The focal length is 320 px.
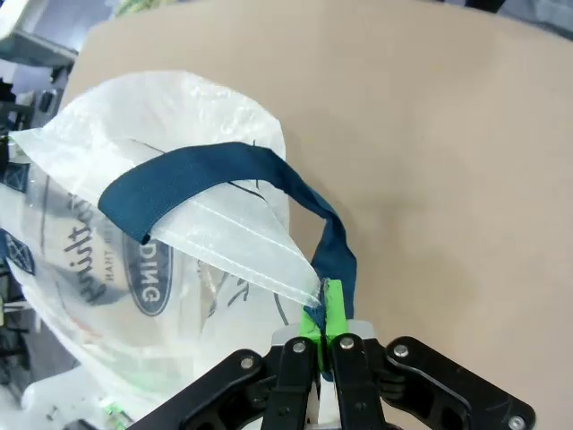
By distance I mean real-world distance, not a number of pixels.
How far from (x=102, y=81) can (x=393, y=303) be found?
62.7cm

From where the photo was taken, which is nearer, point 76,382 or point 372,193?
point 372,193

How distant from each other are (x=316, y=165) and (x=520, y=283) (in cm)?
30.3

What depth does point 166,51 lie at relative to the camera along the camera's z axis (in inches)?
18.88

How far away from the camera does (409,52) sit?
379 millimetres

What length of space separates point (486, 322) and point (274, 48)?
0.470 m

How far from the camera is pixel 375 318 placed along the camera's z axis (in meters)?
0.369

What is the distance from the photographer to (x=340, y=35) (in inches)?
15.94

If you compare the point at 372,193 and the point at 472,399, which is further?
the point at 372,193

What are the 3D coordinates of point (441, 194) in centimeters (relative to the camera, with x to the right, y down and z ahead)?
(18.6, -3.2, 36.0)

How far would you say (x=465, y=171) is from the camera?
13.92 inches

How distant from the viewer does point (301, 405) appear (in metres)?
0.083

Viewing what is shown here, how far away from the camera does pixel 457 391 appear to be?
0.080 m

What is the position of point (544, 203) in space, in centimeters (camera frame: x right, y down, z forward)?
(33.0, -2.3, 32.2)

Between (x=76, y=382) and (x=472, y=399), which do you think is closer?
(x=472, y=399)

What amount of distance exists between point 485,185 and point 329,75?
0.818 ft

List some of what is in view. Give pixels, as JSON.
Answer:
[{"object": "handle", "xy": [206, 175]}]

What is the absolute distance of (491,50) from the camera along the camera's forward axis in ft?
1.139
